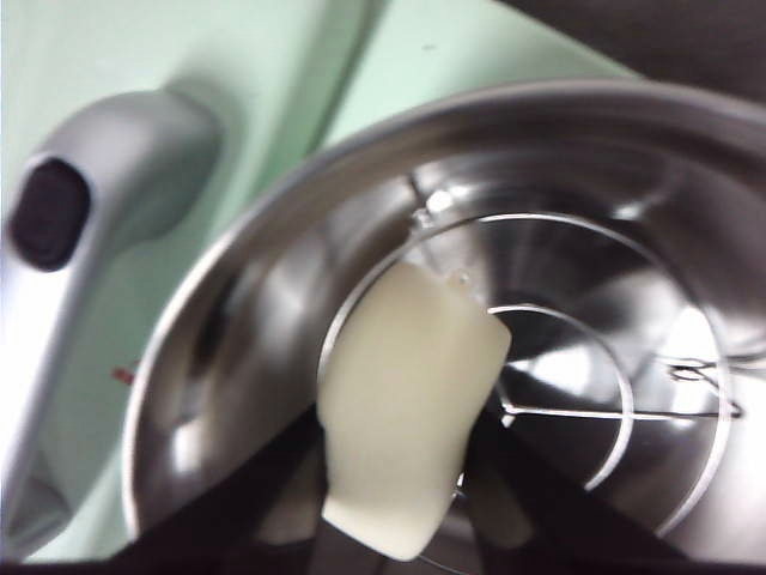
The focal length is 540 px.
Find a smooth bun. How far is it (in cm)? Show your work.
Pixel: (406, 422)
Edge pixels: (349, 535), (445, 282)
Apparent span = √((445 − 349)² + (535 − 282)²) = 271 px
Physical span ≈ 5.3 cm
Distance = focal length × physical span ÷ apparent span = 540 × 5.3 ÷ 271 = 10.6 cm
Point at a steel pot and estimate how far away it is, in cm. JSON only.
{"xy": [241, 325], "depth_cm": 12.5}
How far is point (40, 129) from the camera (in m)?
0.138
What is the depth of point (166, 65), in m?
0.130
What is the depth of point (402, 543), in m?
0.106
